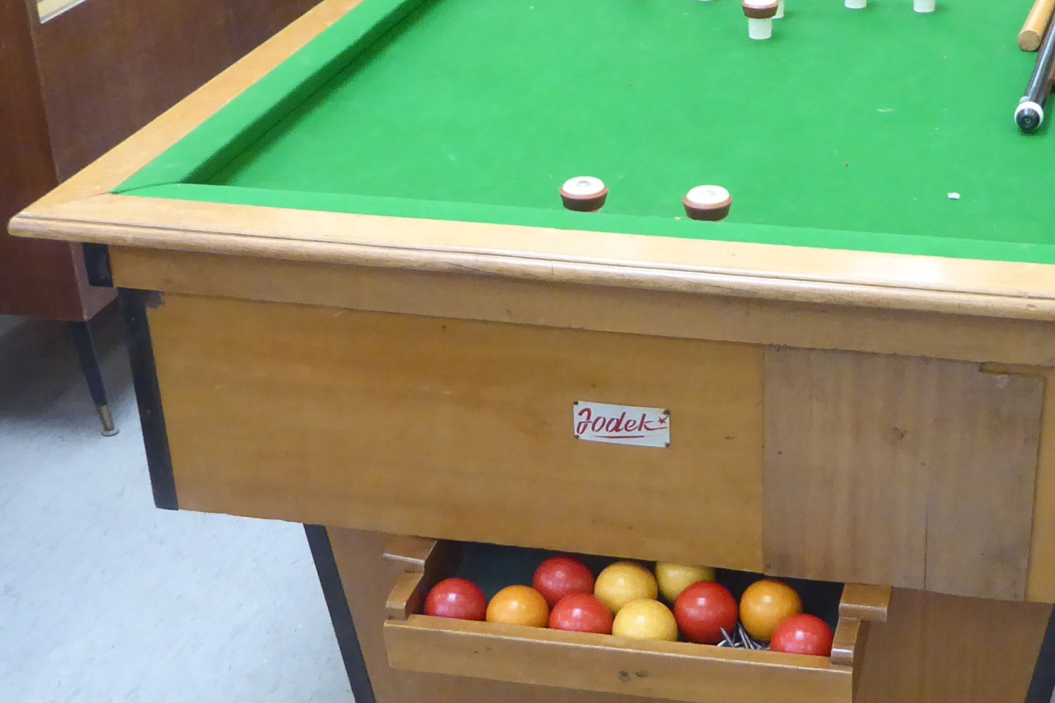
Determine the length of the open wooden drawer. Measure in centimeters. No need to be exact. Answer in a sentence. -> Based on the photo, the length of the open wooden drawer is estimated at 43 cm.
